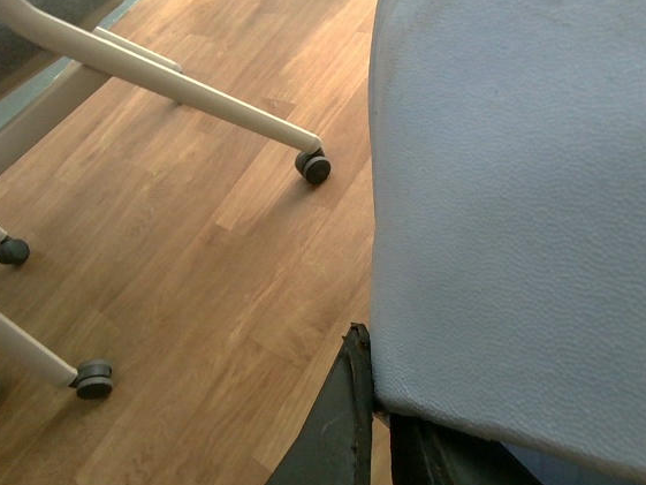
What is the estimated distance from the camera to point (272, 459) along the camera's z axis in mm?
595

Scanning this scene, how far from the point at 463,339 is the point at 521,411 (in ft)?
0.039

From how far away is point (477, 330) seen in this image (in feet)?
0.212

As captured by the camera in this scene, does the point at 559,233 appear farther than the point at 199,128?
No

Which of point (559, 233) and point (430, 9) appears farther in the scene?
point (430, 9)

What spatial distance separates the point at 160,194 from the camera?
969 mm

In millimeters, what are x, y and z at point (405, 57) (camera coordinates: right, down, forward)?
(15, -33, 82)

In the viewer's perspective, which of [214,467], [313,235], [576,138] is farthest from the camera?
[313,235]

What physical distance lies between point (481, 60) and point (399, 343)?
4.6 centimetres

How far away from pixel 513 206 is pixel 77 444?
2.722 feet

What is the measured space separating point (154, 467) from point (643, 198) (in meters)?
0.730

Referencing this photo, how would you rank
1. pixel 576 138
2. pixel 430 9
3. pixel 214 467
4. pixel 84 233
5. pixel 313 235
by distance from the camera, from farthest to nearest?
pixel 84 233, pixel 313 235, pixel 214 467, pixel 430 9, pixel 576 138

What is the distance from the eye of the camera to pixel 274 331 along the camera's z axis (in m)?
0.695

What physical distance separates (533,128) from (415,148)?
0.062 ft

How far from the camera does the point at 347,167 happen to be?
81.2 cm

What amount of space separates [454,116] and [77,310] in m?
0.949

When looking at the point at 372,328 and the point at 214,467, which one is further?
the point at 214,467

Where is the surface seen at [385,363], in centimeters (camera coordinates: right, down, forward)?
(1.0, 2.0, 7.5)

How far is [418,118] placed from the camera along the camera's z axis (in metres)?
0.076

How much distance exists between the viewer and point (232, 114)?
661 millimetres

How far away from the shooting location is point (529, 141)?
2.45 inches

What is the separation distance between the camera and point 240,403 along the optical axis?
65.4cm

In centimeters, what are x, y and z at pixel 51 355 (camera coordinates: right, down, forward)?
(-40.6, 16.9, 69.0)
